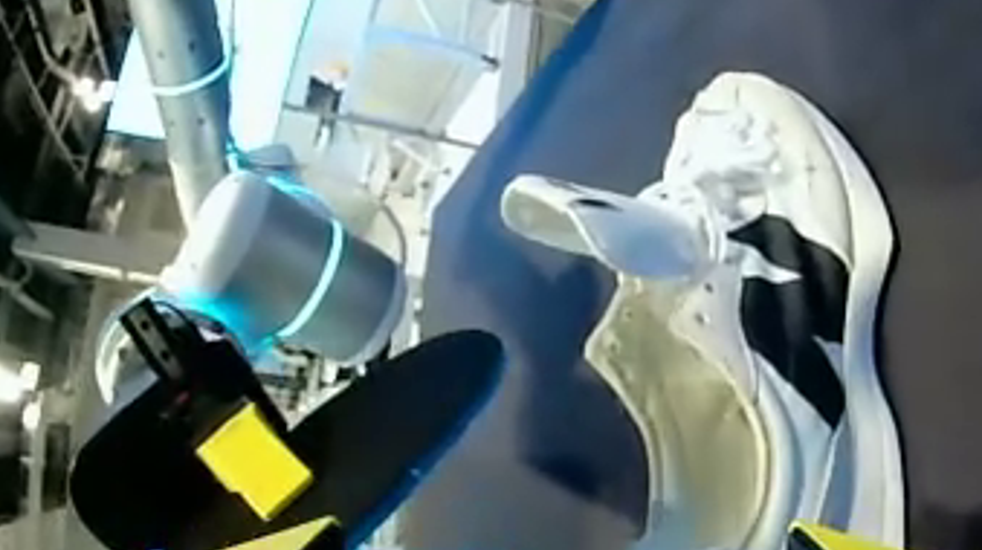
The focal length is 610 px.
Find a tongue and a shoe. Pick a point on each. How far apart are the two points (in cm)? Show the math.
Tongue: at (635, 235), depth ~ 23.3 cm
Shoe: at (731, 343), depth ~ 22.9 cm
Difference across the image ~ 5.5 cm
Depth difference = 23.3 - 22.9 = 0.4 cm
Distance = sqrt(difference across the image**2 + depth difference**2) = sqrt(5.5**2 + 0.4**2) = 5.5 cm
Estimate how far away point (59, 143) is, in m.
5.027
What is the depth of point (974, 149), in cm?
22.7
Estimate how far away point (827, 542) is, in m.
0.095
